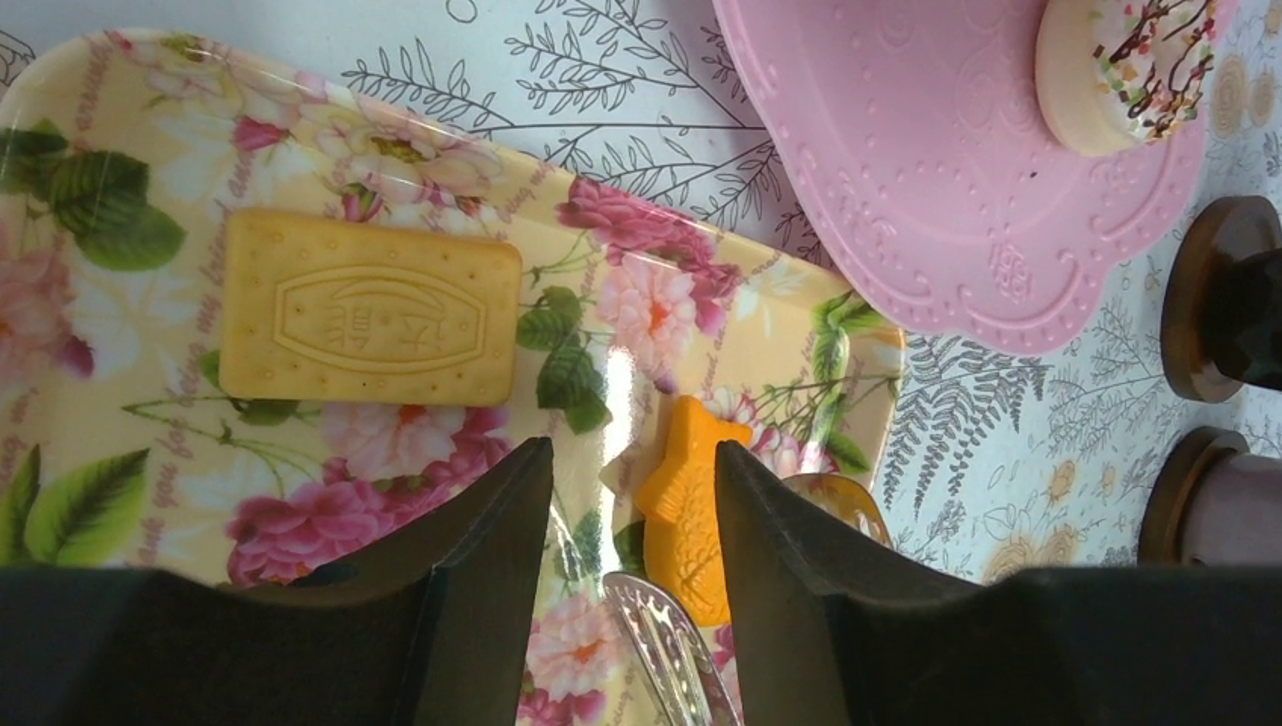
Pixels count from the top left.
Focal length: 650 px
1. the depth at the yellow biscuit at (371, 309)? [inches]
5.0 in.
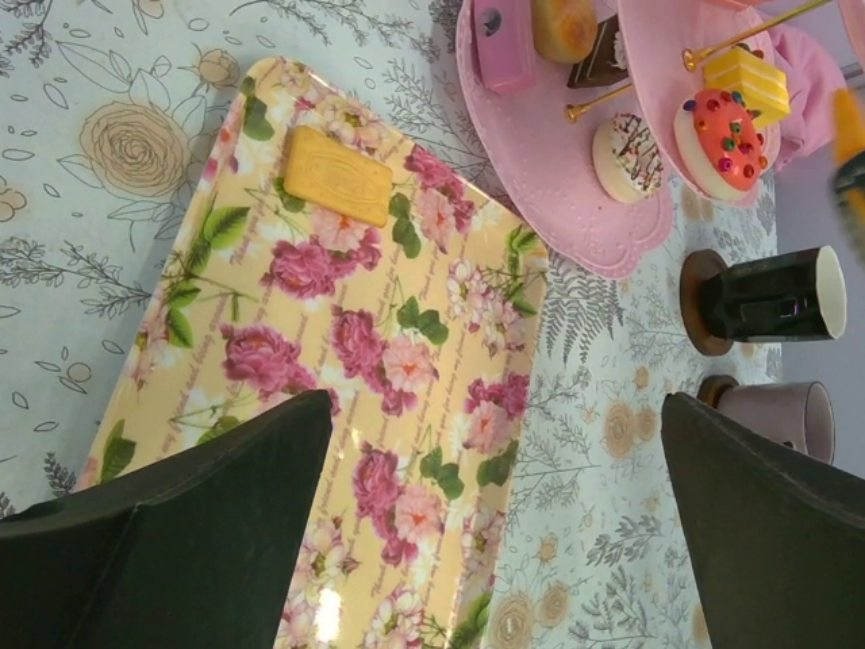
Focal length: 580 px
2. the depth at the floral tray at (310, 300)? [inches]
11.0 in.
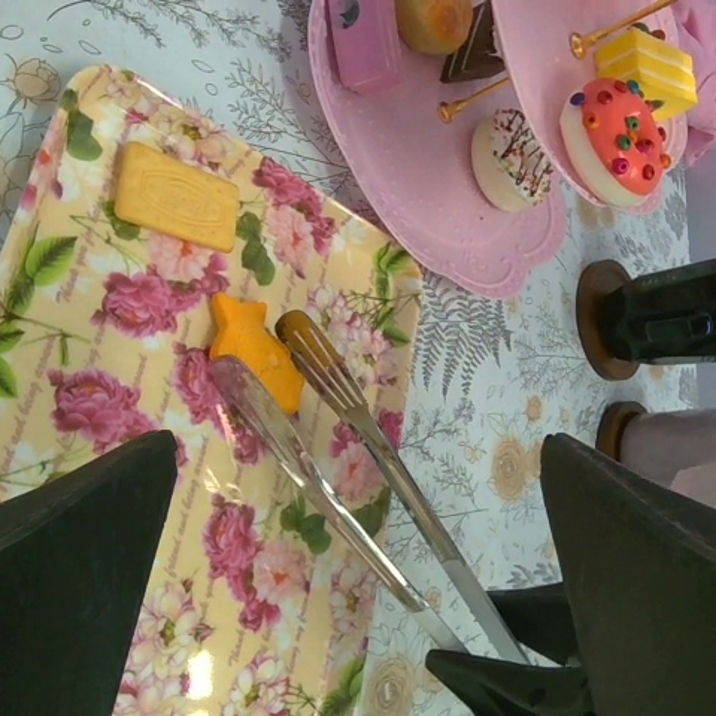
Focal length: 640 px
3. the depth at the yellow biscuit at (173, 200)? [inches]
11.0 in.
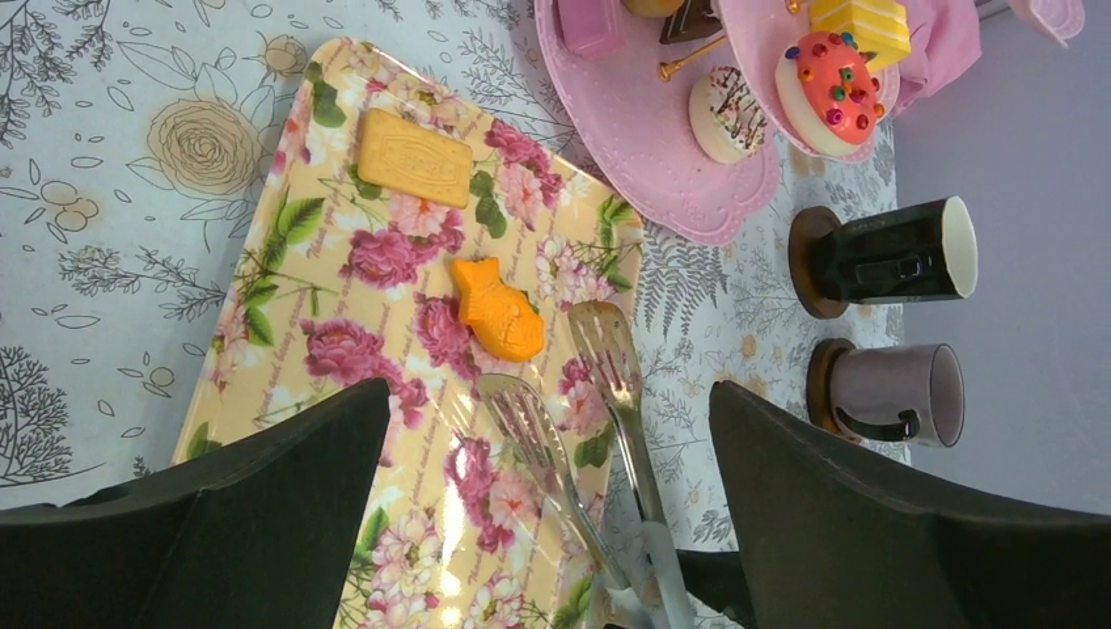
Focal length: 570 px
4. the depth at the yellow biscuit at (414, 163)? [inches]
10.6 in.
